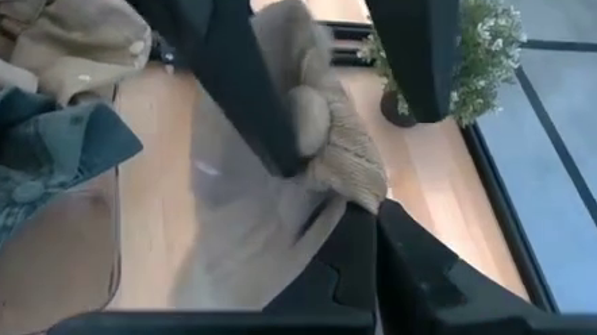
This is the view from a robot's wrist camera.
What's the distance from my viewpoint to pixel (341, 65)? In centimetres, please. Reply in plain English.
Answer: From the viewpoint of this photo, pixel (341, 65) is 67.0 centimetres away.
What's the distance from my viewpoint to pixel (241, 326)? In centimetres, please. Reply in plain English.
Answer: From the viewpoint of this photo, pixel (241, 326) is 3.4 centimetres away.
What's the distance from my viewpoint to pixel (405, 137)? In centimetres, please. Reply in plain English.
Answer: From the viewpoint of this photo, pixel (405, 137) is 62.5 centimetres away.
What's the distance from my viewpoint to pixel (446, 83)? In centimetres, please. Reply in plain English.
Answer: From the viewpoint of this photo, pixel (446, 83) is 12.0 centimetres away.
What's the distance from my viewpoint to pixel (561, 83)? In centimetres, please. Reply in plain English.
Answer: From the viewpoint of this photo, pixel (561, 83) is 217.5 centimetres away.
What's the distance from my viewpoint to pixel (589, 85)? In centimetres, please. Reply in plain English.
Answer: From the viewpoint of this photo, pixel (589, 85) is 221.8 centimetres away.
